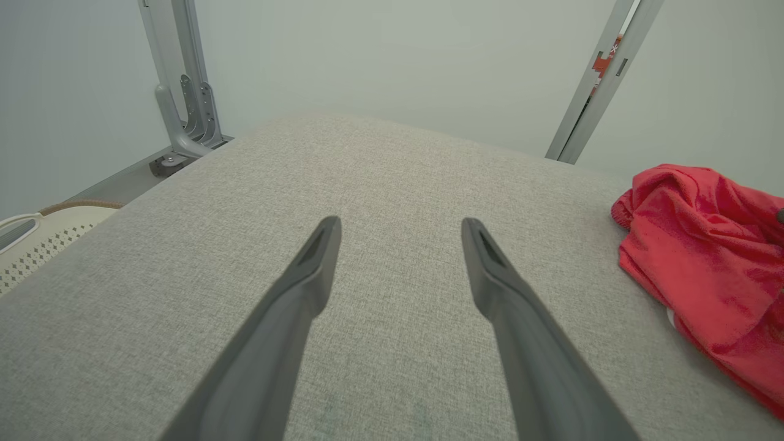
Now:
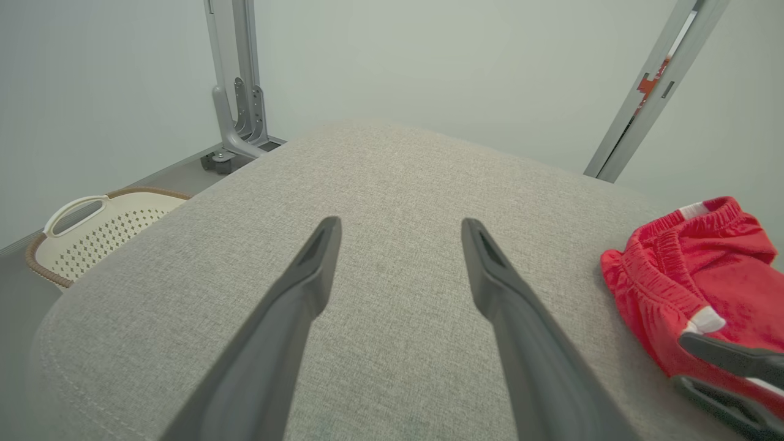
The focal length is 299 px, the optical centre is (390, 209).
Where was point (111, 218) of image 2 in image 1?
[48, 237]
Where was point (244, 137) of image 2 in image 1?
[195, 138]
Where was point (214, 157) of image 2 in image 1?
[164, 161]
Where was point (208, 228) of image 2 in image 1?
[126, 245]
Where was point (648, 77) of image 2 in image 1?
[602, 55]
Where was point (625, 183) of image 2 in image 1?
[585, 163]
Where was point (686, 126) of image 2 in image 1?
[640, 103]
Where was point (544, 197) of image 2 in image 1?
[500, 183]
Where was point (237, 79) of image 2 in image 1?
[184, 77]
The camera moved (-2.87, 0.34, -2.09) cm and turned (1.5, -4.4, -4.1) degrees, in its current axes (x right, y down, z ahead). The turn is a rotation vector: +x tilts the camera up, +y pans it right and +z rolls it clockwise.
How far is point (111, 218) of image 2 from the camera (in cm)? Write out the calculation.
Same point in image 1: (48, 237)
Lens distortion: too large to triangulate
Estimated depth: about 58.0 cm
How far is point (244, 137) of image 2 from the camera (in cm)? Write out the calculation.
Same point in image 1: (195, 138)
Lens distortion: small
With the camera's turn undone = (195, 138) rotated by (-1.5, 4.4, 4.1) degrees = (232, 137)
Shift in x = 232 - 244 = -12 px
Pixels from centre = 232 - 390 = -158 px
Depth = (focal length * move right - pixels from centre * move ahead) / shift = (299 * (-2.87) - (-158) * (-2.09)) / (-12) = (-858.13 - 330.22) / (-12) = -1188.35 / (-12) = 99.0 cm
